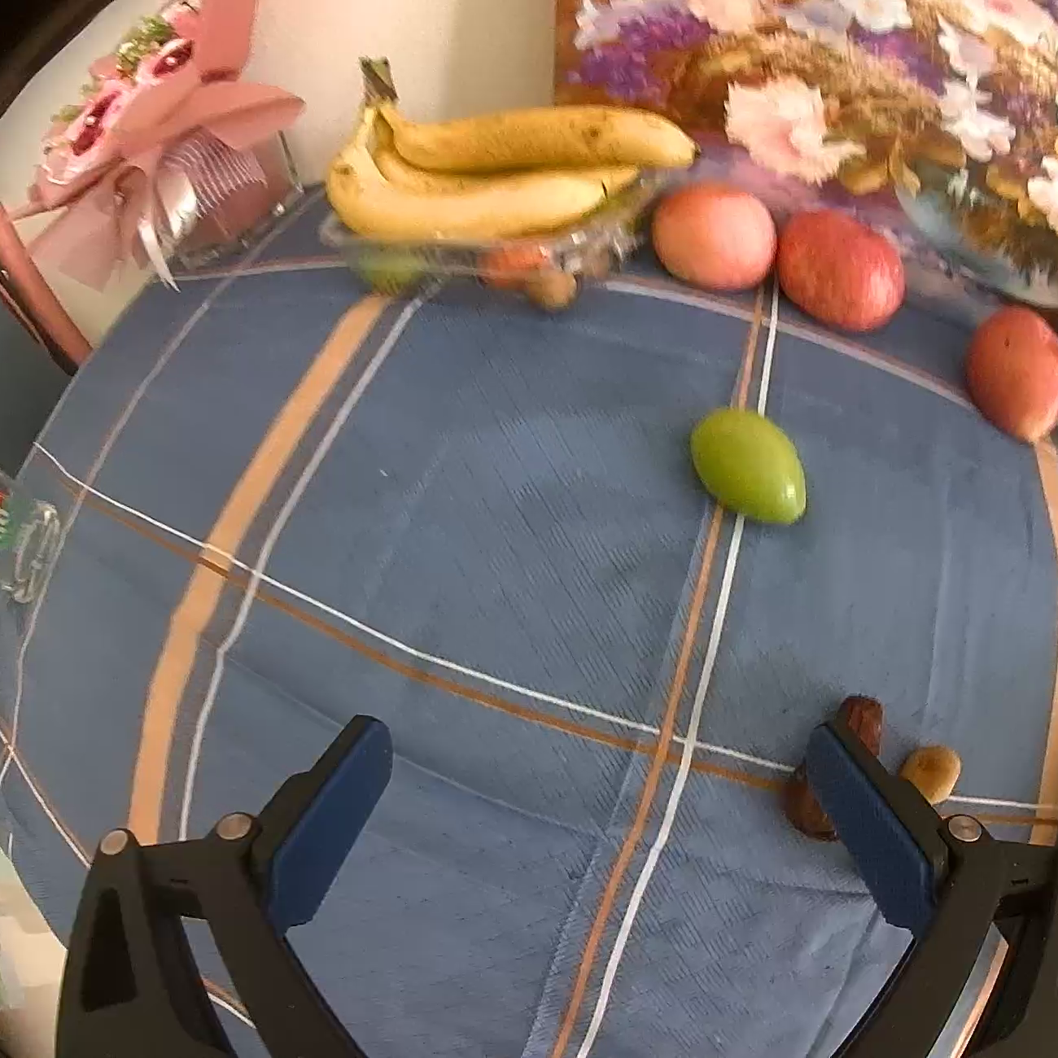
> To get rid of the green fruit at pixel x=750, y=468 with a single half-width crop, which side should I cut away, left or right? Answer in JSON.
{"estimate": "right"}
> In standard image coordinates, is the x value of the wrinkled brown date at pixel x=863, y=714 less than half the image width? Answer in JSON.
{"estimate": "no"}
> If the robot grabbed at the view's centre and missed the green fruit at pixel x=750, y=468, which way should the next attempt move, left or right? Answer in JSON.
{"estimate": "right"}
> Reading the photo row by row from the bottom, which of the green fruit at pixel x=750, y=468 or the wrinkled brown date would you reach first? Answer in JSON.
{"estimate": "the wrinkled brown date"}
